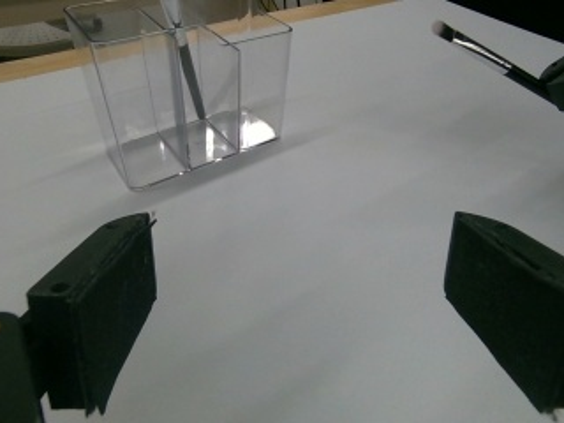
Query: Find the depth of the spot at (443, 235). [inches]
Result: 9.9
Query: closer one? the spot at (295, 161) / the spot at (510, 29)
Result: spot at (295, 161)
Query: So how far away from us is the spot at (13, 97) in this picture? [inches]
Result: 13.0
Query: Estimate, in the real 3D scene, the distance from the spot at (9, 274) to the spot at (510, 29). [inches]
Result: 25.0
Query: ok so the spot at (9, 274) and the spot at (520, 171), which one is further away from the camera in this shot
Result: spot at (520, 171)
